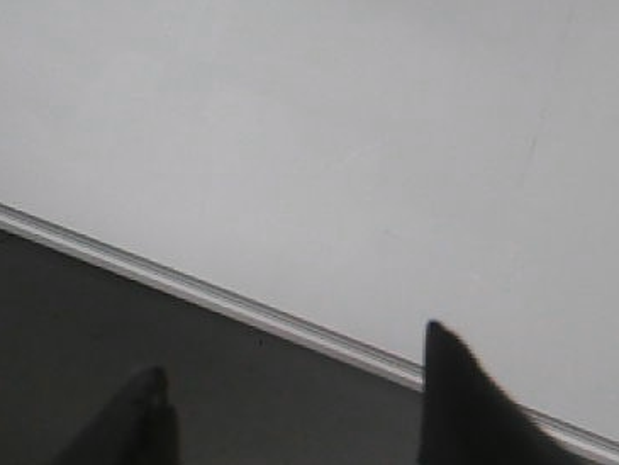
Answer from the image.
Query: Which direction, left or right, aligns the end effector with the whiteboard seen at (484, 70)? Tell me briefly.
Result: Looks like right.
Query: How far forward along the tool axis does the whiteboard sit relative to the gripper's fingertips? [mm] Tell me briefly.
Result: It's 264 mm.
